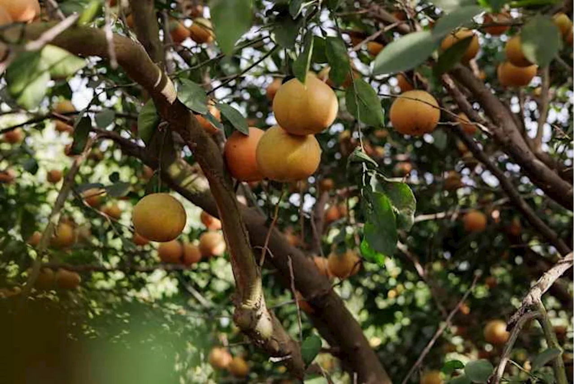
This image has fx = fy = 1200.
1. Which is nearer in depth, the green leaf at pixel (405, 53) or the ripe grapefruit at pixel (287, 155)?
The green leaf.
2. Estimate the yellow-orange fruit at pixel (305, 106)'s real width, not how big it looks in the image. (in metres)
0.104 metres.
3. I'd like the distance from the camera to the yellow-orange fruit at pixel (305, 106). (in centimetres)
189.4 centimetres.
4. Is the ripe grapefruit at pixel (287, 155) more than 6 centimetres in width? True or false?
True.
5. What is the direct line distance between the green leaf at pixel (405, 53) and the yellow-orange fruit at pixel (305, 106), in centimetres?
45.7 centimetres.
